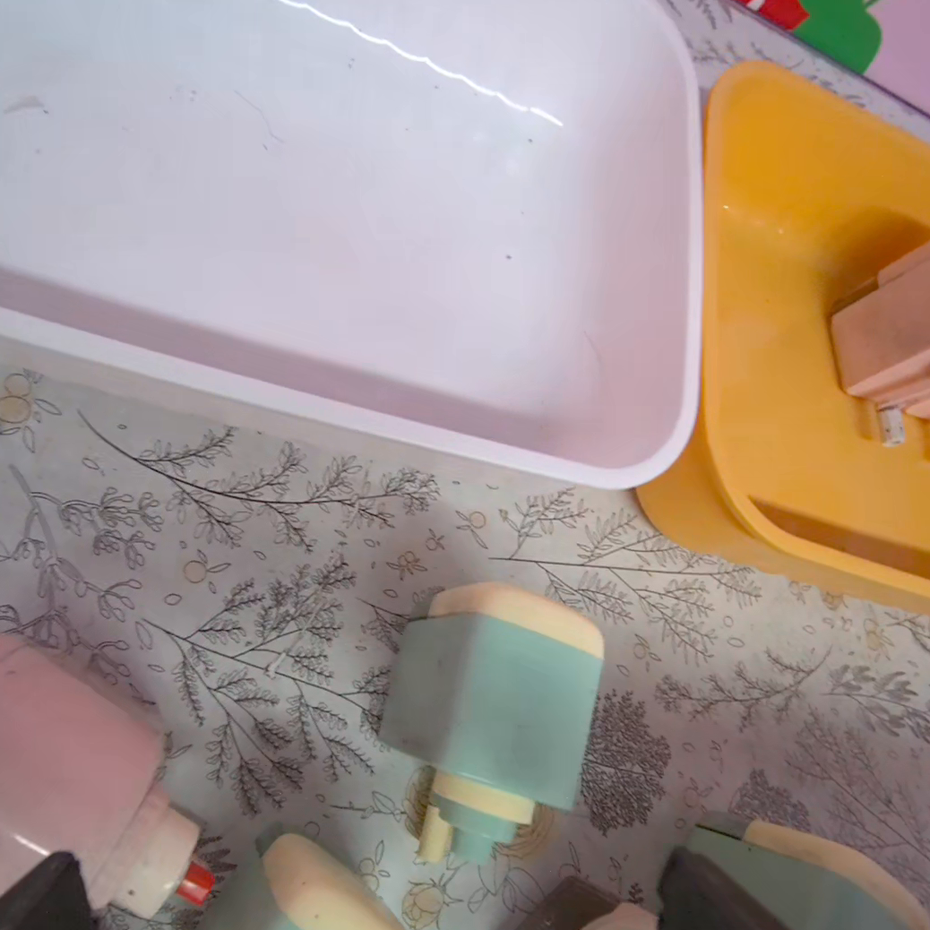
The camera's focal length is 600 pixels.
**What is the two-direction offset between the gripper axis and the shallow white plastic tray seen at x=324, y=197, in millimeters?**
You'd move 28 millimeters left and 92 millimeters up.

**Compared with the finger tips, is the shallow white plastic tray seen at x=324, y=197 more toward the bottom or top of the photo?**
The shallow white plastic tray seen at x=324, y=197 is closer to the top edge than the finger tips.

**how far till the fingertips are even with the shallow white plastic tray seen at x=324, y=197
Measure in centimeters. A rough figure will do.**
About 27 centimeters along the axis.

